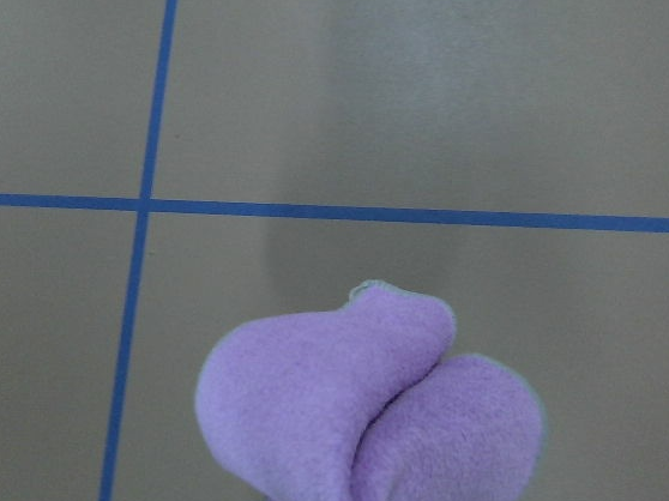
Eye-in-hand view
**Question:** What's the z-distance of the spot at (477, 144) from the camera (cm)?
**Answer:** About 40.1 centimetres.

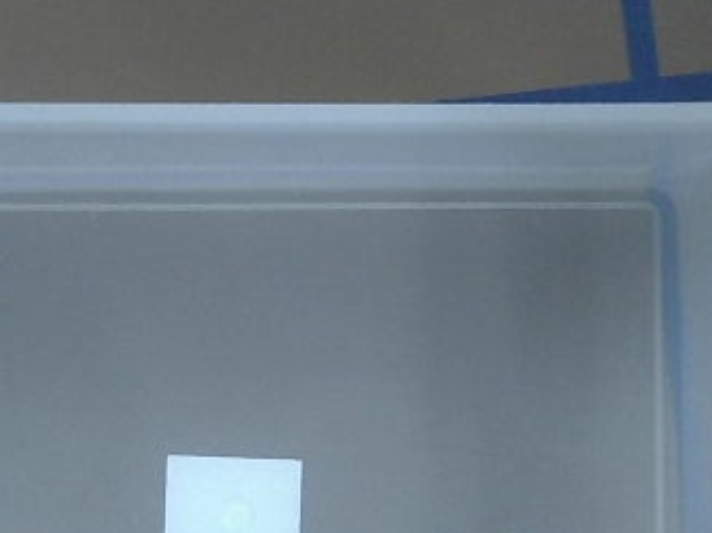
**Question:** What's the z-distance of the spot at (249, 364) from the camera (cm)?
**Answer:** About 33.2 centimetres.

